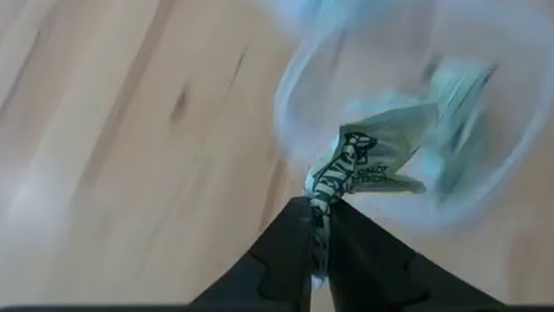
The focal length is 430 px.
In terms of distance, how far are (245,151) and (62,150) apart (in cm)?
12.1

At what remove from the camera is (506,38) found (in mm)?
196

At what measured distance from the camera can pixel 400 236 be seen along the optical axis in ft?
0.581

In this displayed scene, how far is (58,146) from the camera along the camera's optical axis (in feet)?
0.850

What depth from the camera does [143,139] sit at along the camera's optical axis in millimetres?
240

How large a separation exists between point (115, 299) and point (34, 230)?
0.073 metres

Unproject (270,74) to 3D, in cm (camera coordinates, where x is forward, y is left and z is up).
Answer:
(23.0, 0.4, 4.5)

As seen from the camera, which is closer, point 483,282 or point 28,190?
point 483,282

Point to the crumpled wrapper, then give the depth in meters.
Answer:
[318,197], 0.104 meters

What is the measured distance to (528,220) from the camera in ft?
0.539

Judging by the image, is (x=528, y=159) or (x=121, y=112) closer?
(x=528, y=159)

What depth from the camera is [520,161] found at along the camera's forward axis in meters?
0.173

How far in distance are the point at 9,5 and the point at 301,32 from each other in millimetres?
258

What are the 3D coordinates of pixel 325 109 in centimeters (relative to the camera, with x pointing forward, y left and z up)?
(21.1, -2.4, 2.3)

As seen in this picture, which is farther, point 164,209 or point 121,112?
point 121,112

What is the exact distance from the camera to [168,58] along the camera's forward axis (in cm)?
25.9

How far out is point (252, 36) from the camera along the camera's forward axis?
245mm

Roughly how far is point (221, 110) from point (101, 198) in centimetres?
8.2
